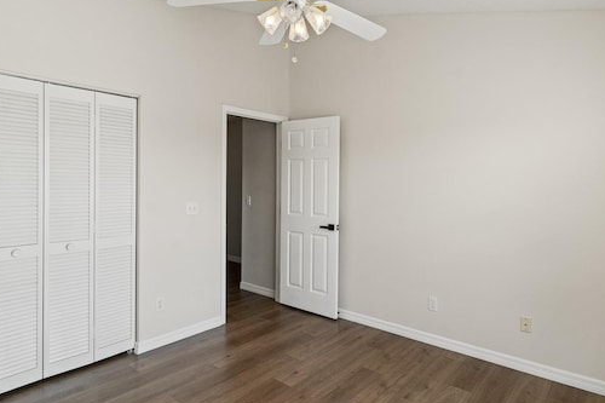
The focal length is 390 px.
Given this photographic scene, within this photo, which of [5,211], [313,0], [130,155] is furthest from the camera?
[130,155]

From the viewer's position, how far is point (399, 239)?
359cm

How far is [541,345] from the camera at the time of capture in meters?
2.82

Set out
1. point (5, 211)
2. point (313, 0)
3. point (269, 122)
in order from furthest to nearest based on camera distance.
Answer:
point (269, 122) > point (5, 211) > point (313, 0)

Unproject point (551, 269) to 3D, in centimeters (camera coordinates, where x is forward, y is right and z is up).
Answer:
(276, 186, -51)

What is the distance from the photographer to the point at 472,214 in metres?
3.13

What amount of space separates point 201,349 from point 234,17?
311cm

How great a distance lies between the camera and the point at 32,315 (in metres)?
2.80

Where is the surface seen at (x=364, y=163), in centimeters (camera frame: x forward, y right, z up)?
(382, 63, 37)

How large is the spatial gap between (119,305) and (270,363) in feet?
4.27

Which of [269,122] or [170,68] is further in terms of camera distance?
[269,122]

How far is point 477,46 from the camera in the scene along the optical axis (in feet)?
10.0

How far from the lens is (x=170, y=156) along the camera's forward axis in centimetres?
345

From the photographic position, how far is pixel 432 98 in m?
3.34

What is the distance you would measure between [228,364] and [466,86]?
2.98 m

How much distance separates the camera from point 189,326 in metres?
3.63

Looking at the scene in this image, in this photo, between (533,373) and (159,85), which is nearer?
(533,373)

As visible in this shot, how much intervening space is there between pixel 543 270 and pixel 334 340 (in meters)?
1.85

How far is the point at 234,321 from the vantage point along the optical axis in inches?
157

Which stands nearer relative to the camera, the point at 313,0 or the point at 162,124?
the point at 313,0

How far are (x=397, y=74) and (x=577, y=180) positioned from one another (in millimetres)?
1770

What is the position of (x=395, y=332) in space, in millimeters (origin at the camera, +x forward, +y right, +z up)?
(3639, 891, -1250)

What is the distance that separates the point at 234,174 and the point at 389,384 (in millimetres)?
5160
